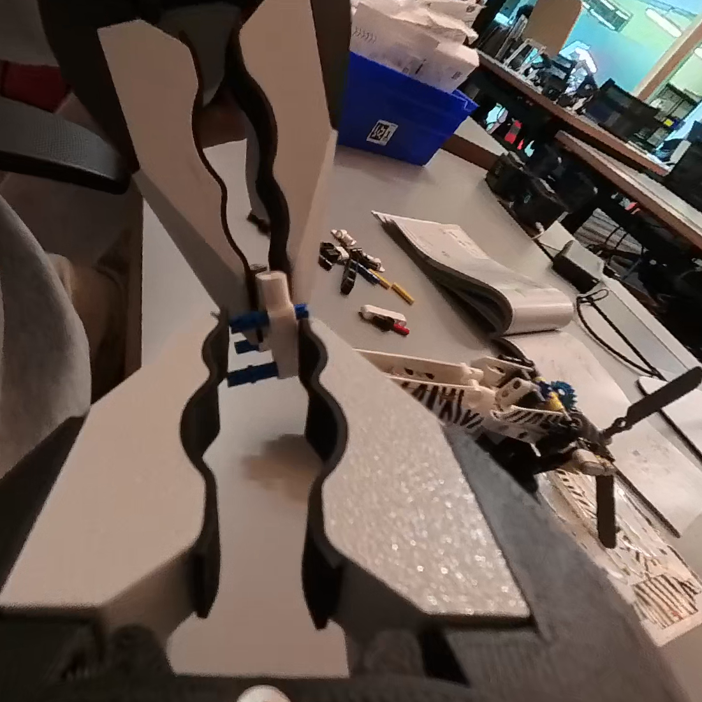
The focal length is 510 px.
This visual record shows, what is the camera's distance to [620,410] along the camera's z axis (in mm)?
501

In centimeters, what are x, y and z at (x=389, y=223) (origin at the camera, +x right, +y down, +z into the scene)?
(3.0, -13.0, 55.0)

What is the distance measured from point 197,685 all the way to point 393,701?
20mm

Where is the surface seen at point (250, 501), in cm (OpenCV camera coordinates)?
(-4.7, 6.6, 21.6)

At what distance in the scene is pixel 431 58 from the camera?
0.680 m

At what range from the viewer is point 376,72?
60.9 cm

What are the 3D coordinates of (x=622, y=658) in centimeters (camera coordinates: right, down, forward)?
(3.0, 3.5, 6.4)

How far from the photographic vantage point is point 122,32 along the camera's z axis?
14.0 centimetres

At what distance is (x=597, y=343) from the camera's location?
62.0 centimetres

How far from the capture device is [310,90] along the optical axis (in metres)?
0.159

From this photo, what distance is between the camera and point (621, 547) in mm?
349

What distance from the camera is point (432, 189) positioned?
2.437 ft

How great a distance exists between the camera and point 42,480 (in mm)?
73
